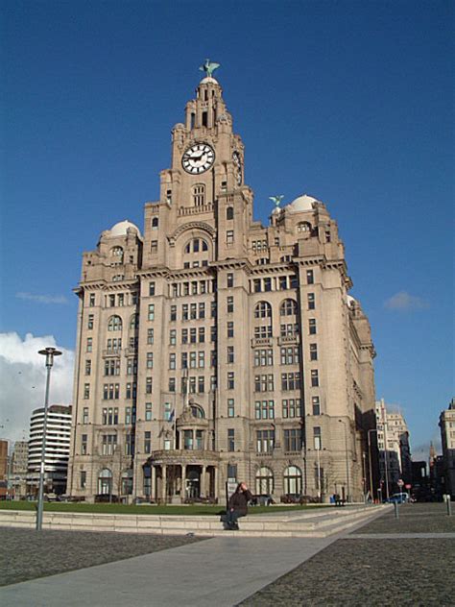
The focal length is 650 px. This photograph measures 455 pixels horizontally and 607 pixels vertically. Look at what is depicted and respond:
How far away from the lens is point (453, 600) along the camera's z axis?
1332 centimetres

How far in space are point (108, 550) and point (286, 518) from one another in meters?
14.7

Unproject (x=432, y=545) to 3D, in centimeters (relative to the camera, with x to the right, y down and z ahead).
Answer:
(777, 916, 2461)

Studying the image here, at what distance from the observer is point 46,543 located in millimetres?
25734

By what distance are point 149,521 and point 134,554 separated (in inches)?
465

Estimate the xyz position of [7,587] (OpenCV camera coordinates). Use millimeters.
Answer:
(-4971, 6401, 14641)

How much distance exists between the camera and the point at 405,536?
2947cm

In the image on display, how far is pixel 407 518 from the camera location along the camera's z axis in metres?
51.1

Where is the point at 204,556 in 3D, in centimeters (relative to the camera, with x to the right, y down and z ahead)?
(-74, 825, 2116)

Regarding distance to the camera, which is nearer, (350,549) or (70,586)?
(70,586)

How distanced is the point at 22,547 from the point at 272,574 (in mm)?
10858

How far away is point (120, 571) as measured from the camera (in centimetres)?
1745

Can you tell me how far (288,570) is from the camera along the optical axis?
1781cm

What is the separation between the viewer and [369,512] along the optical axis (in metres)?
65.1

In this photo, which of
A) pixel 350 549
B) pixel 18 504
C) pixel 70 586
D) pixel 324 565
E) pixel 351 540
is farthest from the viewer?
pixel 18 504

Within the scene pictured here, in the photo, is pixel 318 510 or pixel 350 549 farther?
pixel 318 510

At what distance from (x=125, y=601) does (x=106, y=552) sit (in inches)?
381

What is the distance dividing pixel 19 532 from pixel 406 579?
2154 centimetres

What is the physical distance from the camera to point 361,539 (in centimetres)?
2841

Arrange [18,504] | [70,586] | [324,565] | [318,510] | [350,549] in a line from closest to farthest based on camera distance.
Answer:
[70,586] → [324,565] → [350,549] → [318,510] → [18,504]

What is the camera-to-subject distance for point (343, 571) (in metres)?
17.5

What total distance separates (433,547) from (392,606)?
38.4ft
